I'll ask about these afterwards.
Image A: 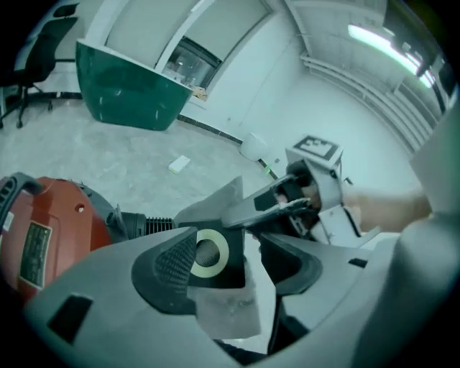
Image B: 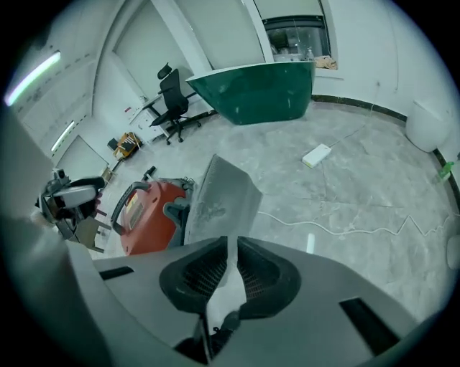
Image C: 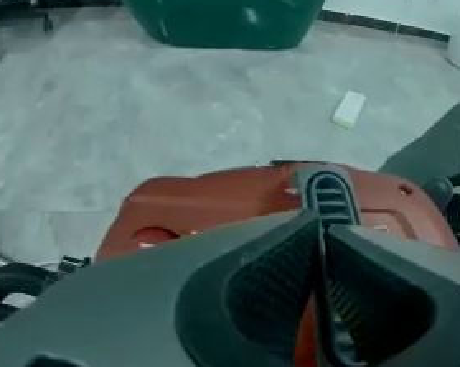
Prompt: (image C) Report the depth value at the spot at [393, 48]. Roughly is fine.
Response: ~1336 mm

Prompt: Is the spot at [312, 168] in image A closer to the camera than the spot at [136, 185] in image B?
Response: yep

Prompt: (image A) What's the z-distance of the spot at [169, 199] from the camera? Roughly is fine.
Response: ~589 mm

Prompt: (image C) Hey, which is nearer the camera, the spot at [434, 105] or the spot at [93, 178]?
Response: the spot at [93, 178]

